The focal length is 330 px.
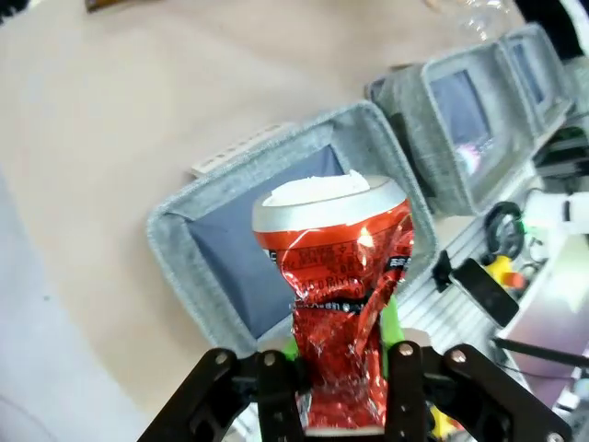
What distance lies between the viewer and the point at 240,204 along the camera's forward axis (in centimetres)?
37.6

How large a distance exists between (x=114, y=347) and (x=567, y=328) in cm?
112.3

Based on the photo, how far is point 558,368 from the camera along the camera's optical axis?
26.94 inches

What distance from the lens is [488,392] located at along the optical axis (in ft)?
0.250

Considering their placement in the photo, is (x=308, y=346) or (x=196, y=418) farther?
(x=308, y=346)

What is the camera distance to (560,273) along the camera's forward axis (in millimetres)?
786

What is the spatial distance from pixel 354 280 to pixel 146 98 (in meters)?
0.349

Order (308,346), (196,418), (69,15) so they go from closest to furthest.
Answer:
(196,418) → (308,346) → (69,15)

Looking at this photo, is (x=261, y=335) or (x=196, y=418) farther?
(x=261, y=335)

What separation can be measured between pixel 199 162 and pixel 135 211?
0.297 feet

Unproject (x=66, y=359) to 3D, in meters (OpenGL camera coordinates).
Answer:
(-0.267, -0.156, -0.303)

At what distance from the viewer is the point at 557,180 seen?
5.594ft

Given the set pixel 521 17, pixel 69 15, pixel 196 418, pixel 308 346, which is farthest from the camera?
pixel 521 17

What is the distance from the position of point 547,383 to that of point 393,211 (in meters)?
0.992

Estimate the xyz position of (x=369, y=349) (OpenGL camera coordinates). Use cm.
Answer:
(2.6, -4.2, -10.7)

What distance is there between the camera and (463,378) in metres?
0.085

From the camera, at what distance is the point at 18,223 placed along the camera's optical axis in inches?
11.26

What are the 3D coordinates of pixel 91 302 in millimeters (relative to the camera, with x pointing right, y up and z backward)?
(-227, -85, -319)

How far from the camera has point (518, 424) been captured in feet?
0.201

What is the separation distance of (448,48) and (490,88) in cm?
10.9

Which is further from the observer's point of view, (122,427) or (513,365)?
(513,365)

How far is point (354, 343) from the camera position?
103 millimetres

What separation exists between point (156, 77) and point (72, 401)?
1.337 feet
